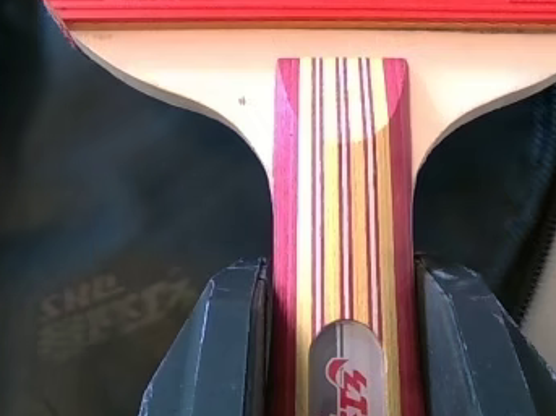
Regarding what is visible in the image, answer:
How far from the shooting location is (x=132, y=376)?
13.9 cm

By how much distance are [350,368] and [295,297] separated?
0.014 meters

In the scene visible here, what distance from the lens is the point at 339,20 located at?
0.127m

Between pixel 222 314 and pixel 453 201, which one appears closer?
pixel 222 314

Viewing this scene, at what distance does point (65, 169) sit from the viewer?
163mm

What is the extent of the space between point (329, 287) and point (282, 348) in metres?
0.012

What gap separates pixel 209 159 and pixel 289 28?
0.141 feet

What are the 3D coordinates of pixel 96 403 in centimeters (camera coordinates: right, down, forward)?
(-3.9, 4.3, 13.7)

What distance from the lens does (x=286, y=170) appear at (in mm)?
112

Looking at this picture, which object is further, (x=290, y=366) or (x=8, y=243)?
(x=8, y=243)

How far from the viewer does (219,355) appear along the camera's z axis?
8.5 cm

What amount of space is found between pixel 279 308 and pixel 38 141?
94 millimetres

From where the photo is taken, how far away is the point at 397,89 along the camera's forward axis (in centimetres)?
11.7

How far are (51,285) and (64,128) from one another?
1.67 inches

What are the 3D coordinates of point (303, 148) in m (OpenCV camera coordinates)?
(0.005, -0.010, 0.113)

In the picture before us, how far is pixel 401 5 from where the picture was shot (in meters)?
0.126

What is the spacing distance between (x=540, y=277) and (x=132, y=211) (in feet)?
0.320

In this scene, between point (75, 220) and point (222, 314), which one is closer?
point (222, 314)

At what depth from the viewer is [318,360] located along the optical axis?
10.0cm

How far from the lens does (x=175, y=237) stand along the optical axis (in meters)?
0.152

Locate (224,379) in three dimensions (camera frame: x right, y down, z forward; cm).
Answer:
(-0.7, 2.2, 8.1)
